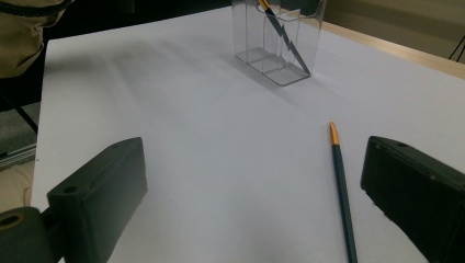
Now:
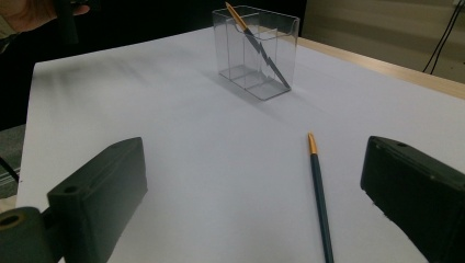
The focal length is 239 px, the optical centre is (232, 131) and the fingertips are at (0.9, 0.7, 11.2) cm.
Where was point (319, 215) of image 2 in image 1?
[342, 211]
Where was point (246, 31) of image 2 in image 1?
[267, 11]
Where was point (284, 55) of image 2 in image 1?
[306, 38]
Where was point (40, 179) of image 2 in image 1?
[50, 172]
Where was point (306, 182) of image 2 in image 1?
[327, 174]
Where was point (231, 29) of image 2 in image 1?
[251, 8]
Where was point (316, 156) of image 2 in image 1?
[338, 147]
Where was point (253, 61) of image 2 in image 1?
[273, 44]
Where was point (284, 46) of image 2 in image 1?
[306, 29]
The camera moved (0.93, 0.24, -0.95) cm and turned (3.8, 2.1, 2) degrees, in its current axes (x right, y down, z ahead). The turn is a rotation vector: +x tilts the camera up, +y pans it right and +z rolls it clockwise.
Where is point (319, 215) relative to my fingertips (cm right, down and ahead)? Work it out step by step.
Same point in image 1: (342, 211)
Lens distortion: small
With the camera's turn undone = (342, 211) rotated by (-3.8, -2.1, -2) degrees = (337, 224)
Parallax in x = 337 - 319 = 18 px
Pixels from centre = 337 - 232 = 105 px
Depth = (focal length * move right - pixels from centre * move ahead) / parallax = (239 * 0.93 - 105 * (-0.95)) / 18 = (222.27 - (-99.75)) / 18 = 322.02 / 18 = 17.9 cm
Right of the camera = (x - centre x) * depth / focal length = (319 - 232) * 17.9 / 239 = 6.5 cm
Down from the camera = (y - centre y) * depth / focal length = (215 - 131) * 17.9 / 239 = 6.3 cm
Offset = (right, down, depth) - fingertips = (6.5, 6.3, 17.9) - (0.9, 0.7, 11.2) = (5.6, 5.6, 6.7) cm
If I closed now, would that point be between the fingertips? no
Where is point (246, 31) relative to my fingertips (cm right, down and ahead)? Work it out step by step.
Same point in image 1: (267, 11)
Lens distortion: small
With the camera's turn undone = (267, 11) rotated by (-3.8, -2.1, -2) degrees = (253, 30)
Parallax in x = 253 - 246 = 7 px, too small to triangulate
Estimated depth: about 30.5 cm
Right of the camera = (x - centre x) * depth / focal length = (246 - 232) * 30.5 / 239 = 1.8 cm
Down from the camera = (y - centre y) * depth / focal length = (31 - 131) * 30.5 / 239 = -12.8 cm
Offset = (right, down, depth) - fingertips = (1.8, -12.8, 30.5) - (0.9, 0.7, 11.2) = (0.9, -13.5, 19.3) cm
If I closed now, would that point be between the fingertips? no
